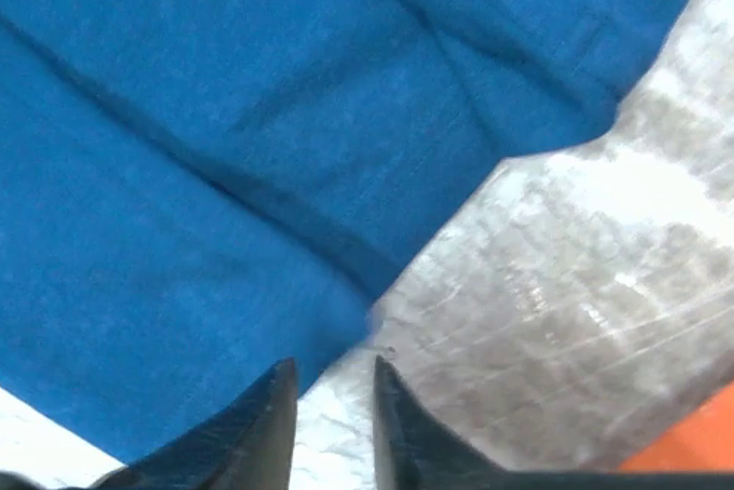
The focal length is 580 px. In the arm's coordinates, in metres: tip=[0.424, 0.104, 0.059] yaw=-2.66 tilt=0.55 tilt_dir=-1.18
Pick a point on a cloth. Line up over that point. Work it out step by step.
Cloth: at (159, 170)
Going straight down, the gripper lands at: (331, 320)
Offset right in the image ≈ -0.049 m
Offset up in the image ≈ 0.048 m
Image right, in the arm's axes = (cos(yaw), sin(yaw)) = (cos(-2.66), sin(-2.66)) = (-0.886, -0.463)
Image up, in the arm's axes = (-sin(yaw), cos(yaw)) = (0.463, -0.886)
Move = offset right · image right + offset up · image up = -0.049 · (-0.886, -0.463) + 0.048 · (0.463, -0.886) = (0.066, -0.020) m
Target = tip + move = (0.424, 0.104) + (0.066, -0.020) = (0.490, 0.084) m
Distance to move = √(0.066² + (-0.020)²) = 0.069 m
Lined up to begin with (within 0.02 m)? 0.069 ≥ 0.02, so no
